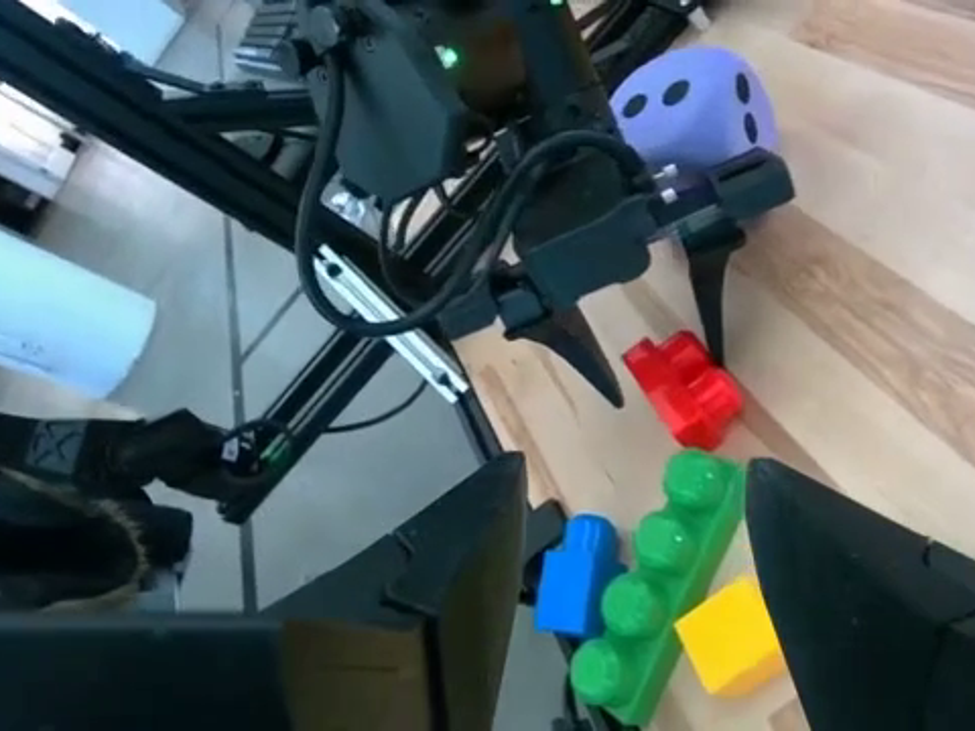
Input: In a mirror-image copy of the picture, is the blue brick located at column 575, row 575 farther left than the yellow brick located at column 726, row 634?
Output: No.
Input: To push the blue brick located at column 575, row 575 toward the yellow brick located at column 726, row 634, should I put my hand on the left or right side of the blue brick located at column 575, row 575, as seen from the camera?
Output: Left.
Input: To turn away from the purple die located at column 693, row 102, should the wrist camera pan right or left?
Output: Left.
